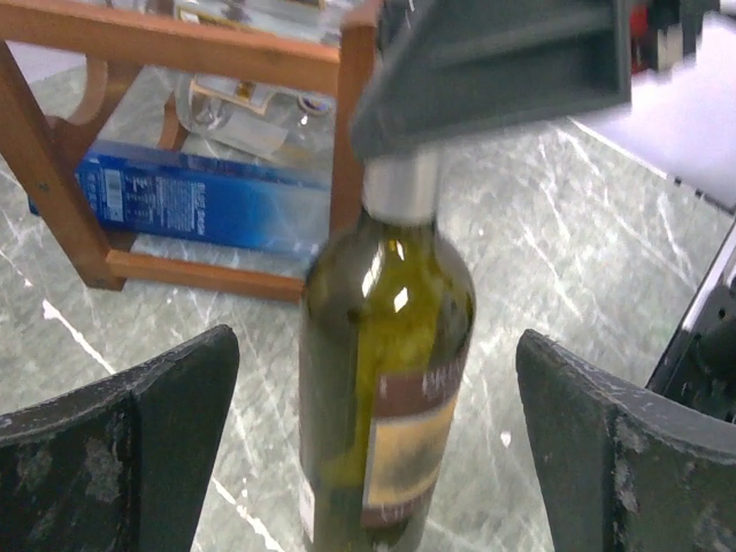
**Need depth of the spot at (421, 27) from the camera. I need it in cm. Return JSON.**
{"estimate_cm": 13.4}

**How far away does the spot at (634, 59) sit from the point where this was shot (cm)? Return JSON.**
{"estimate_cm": 13.5}

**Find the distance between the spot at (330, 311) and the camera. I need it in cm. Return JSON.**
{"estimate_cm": 18.8}

